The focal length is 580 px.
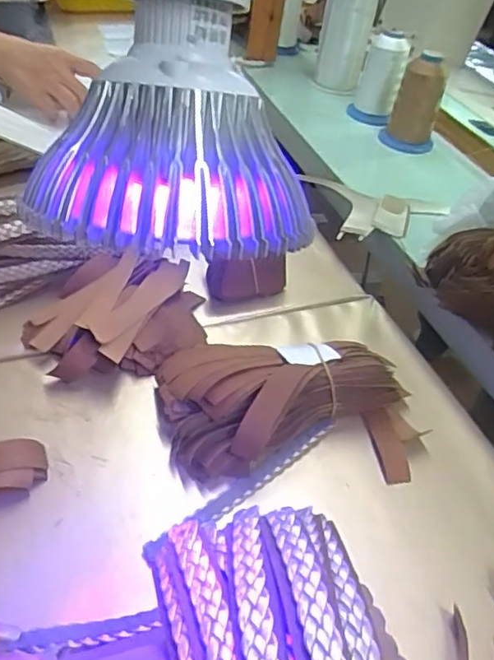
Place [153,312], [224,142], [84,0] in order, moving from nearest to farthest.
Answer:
[224,142] → [153,312] → [84,0]

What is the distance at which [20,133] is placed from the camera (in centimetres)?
64.7

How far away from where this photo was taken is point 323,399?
0.422m

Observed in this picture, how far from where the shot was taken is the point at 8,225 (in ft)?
1.548

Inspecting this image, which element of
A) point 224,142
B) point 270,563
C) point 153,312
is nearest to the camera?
point 224,142

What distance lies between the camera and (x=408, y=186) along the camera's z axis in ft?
2.411

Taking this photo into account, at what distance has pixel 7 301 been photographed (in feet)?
1.659

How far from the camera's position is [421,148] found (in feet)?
2.387

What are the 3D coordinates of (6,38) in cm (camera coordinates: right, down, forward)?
(-28.3, -34.3, 68.5)

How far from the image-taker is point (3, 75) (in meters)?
0.709

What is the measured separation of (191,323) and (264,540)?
0.267 metres

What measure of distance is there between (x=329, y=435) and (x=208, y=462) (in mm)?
96

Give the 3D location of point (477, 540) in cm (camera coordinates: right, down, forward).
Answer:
(15.2, 13.9, 38.8)

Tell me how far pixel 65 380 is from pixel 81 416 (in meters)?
0.036

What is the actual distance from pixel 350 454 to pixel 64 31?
2.949 feet

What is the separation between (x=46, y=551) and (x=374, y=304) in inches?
13.70

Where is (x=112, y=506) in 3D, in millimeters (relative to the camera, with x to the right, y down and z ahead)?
(-87, 114, 372)

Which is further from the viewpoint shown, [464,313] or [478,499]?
[464,313]

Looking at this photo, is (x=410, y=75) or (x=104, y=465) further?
(x=410, y=75)

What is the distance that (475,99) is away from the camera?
0.840 m

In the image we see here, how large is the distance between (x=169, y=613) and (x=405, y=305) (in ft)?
1.311

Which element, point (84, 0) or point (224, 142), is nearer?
point (224, 142)

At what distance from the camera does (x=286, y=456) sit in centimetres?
41.0
